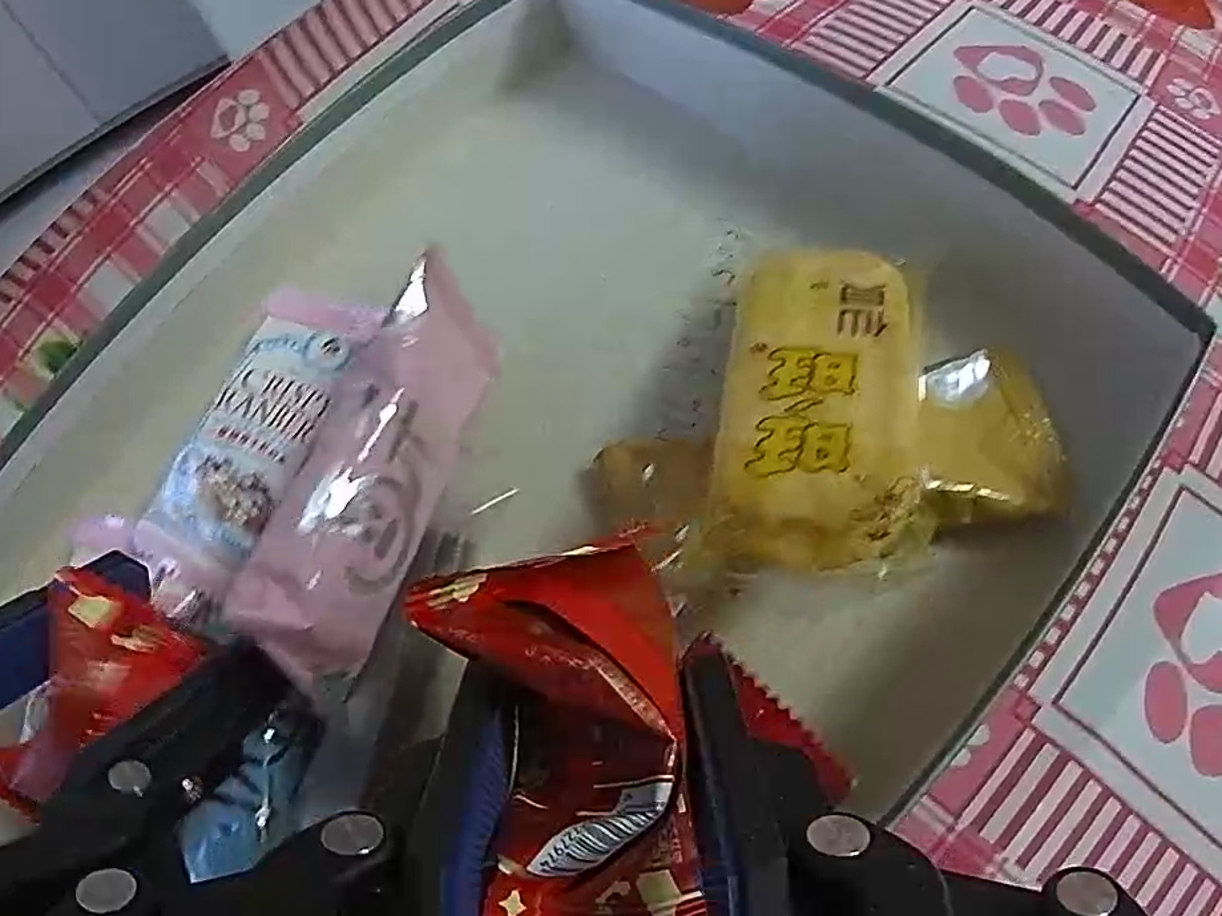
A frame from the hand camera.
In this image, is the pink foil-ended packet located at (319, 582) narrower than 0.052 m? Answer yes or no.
Yes
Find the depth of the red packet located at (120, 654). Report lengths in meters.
That's 0.134 m.
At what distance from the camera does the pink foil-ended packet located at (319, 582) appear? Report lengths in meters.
The pink foil-ended packet located at (319, 582) sits about 0.146 m away.
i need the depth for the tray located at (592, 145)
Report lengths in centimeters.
Close to 21.7 cm.
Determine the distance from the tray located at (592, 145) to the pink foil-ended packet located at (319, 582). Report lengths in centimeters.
It comes to 14.1 cm.
